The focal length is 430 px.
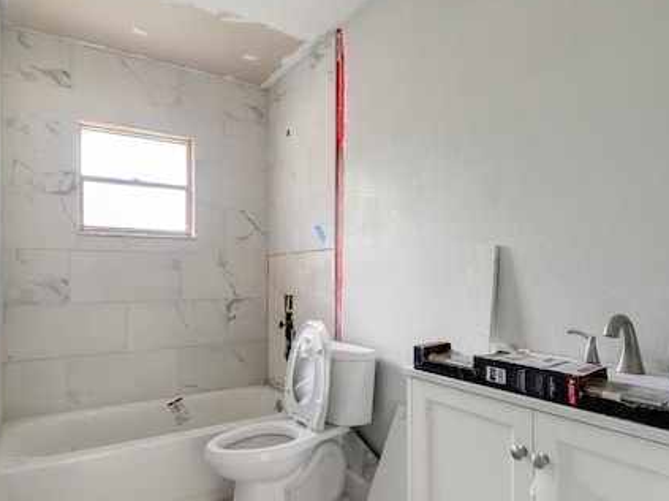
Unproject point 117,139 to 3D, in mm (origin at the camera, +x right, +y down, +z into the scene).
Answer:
(-1459, -741, 2924)

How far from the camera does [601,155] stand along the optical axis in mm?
1325

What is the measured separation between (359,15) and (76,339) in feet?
8.40

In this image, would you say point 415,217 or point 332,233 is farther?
point 332,233

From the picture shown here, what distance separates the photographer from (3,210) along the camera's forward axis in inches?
99.1

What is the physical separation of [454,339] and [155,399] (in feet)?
6.87

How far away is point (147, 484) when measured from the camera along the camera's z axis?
210 cm

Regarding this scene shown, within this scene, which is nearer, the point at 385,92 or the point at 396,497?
the point at 396,497

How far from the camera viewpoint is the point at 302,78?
2.94 metres

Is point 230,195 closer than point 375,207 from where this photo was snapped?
No

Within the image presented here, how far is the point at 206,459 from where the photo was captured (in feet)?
6.59

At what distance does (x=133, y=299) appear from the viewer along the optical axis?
2.84m

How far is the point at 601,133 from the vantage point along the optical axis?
4.36ft

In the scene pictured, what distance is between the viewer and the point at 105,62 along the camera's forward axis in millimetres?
2842

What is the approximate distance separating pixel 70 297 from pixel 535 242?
2645 mm

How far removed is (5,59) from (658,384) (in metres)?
3.45

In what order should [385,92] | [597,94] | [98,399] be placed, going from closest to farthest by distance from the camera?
[597,94] < [385,92] < [98,399]

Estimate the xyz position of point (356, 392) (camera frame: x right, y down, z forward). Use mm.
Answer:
(114, 724, 2131)

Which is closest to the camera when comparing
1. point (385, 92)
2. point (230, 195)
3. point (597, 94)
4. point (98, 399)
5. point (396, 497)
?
point (597, 94)

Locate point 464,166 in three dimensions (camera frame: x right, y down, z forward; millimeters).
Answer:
(536, -342, 1772)

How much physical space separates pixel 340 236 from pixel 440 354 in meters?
1.25

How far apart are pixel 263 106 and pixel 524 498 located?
122 inches

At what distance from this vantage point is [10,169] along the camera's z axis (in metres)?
2.55
